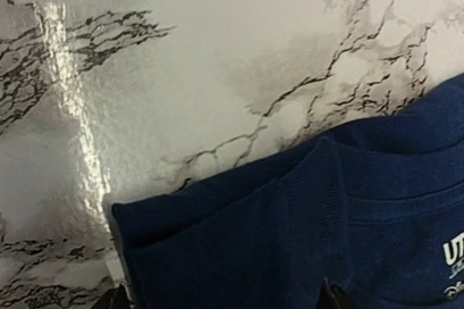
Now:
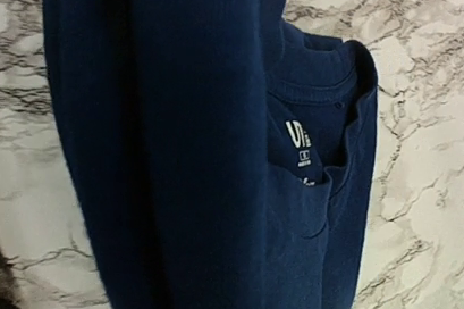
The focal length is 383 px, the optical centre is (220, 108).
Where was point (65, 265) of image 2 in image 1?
out of view
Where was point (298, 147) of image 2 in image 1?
moved
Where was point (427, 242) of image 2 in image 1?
out of view
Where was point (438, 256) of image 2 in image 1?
out of view
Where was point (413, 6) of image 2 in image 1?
hidden
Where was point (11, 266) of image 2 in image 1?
out of view
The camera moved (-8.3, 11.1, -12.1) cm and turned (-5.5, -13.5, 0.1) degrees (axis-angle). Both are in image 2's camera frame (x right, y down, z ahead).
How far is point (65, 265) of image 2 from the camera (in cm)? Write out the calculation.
Match in image 1: out of view, so can't triangulate
Depth by eye ≈ 21.2 cm
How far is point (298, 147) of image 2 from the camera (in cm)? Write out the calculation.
Match in image 1: it moved, so can't triangulate
Depth by eye ≈ 15.5 cm
